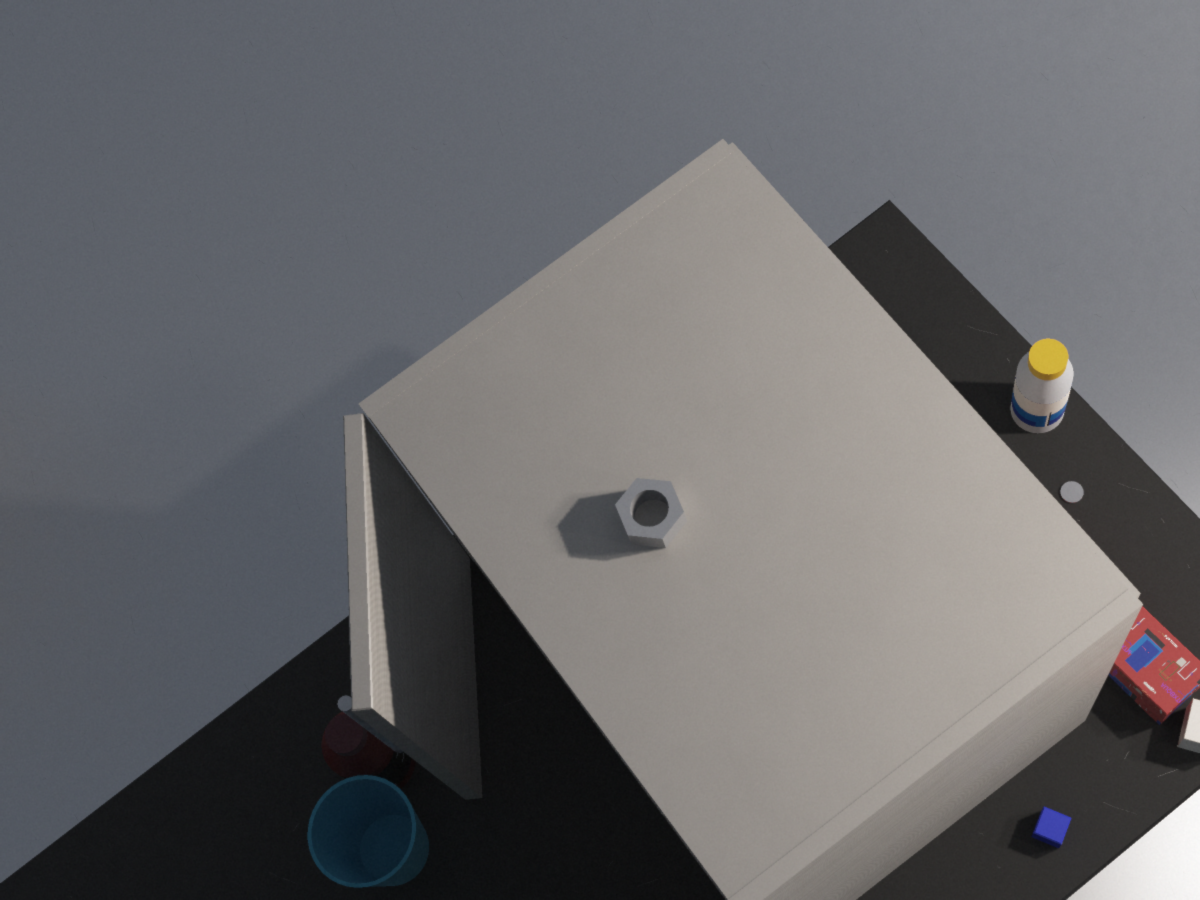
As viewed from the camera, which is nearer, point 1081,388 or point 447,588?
point 447,588

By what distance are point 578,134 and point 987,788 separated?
1.32 m

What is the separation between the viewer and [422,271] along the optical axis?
2.45 metres

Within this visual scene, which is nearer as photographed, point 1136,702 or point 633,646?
point 633,646

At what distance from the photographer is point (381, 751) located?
144.1 cm

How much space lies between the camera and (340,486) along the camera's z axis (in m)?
2.36

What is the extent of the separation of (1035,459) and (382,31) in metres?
1.37

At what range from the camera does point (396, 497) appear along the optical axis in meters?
1.32

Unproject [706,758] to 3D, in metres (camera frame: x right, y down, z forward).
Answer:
(0.065, 0.189, 1.141)

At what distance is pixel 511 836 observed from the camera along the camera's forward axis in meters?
1.49

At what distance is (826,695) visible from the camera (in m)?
1.14

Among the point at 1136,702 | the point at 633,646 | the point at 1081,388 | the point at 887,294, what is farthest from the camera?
the point at 1081,388

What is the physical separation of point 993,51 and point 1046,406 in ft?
3.55

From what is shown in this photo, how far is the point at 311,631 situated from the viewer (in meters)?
2.30

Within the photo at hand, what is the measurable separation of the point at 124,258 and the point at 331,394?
0.37 m

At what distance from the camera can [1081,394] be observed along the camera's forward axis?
7.430ft

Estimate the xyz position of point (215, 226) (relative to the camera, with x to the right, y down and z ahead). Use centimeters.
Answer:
(-52.0, -30.2, 251.9)
